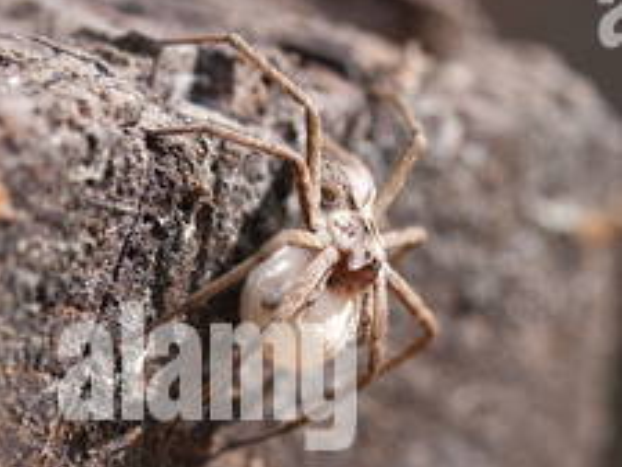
Prompt: I'd like to know the width of the brown spider at (330, 241). Answer in cm.
Response: 2cm.

Prompt: Need depth of the brown spider at (330, 241) from the camera. Answer in cm.
Response: 12cm.

